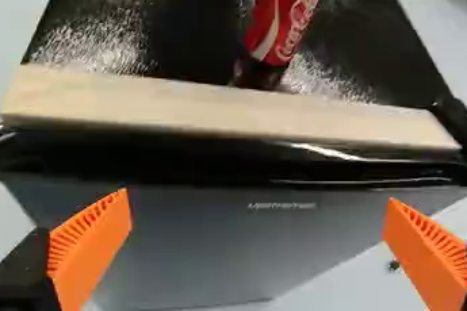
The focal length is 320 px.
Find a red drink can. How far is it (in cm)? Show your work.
Pixel: (284, 12)
Edges: (250, 10), (306, 29)
Apparent size = √((306 - 250)² + (29 - 10)²) = 59 px
Actual size ≈ 5.9 cm
Depth = focal length · actual size / apparent size = 320 · 5.9 / 59 = 32.0 cm
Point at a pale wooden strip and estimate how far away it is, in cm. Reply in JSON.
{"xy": [221, 107], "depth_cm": 30.8}
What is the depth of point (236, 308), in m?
0.943
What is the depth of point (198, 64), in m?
0.339
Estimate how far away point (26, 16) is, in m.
1.286
